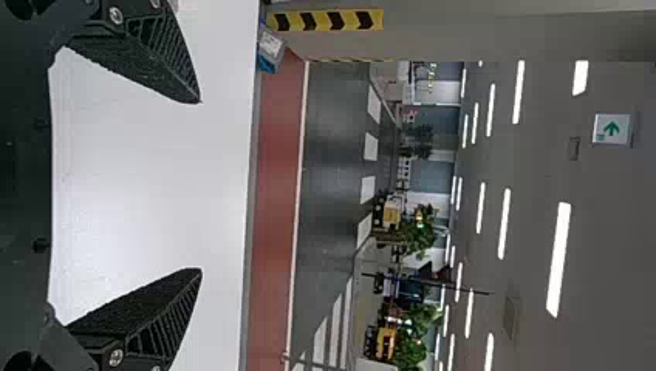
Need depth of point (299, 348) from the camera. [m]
3.78

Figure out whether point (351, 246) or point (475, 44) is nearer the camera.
point (475, 44)

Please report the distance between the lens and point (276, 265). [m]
2.93

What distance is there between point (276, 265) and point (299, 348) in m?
1.43

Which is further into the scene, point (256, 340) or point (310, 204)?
point (310, 204)

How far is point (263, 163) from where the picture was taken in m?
2.54

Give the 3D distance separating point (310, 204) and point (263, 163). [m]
1.31

